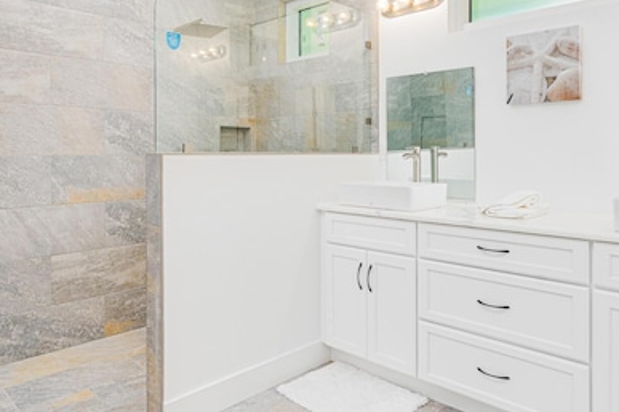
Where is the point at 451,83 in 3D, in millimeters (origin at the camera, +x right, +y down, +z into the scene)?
(787, -676, 2778)

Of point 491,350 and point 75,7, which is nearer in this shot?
point 491,350

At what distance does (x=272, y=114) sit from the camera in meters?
2.71

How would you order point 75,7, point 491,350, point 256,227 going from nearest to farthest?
1. point 491,350
2. point 256,227
3. point 75,7

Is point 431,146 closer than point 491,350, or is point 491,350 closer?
point 491,350

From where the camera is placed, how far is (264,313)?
2613mm

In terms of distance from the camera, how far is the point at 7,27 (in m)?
2.82

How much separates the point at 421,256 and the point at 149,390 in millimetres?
1281

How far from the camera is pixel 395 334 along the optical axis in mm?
2443

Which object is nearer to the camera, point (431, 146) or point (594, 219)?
point (594, 219)

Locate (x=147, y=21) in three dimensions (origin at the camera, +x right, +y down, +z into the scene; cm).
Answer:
(-103, -119, 336)

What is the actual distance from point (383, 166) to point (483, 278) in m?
1.23

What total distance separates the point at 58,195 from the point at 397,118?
78.6 inches

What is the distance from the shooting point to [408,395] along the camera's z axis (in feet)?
8.05

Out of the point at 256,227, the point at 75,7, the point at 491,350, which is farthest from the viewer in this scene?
the point at 75,7

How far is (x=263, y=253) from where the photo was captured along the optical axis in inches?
102

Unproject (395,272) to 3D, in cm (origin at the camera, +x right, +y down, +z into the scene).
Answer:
(41, 30, 243)

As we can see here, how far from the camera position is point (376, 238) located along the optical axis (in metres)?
2.51

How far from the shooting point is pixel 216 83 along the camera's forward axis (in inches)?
99.5

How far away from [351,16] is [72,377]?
2.50 metres

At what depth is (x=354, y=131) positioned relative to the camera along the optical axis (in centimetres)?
314

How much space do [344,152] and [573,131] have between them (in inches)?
48.6

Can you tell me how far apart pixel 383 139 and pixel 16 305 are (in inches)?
87.8
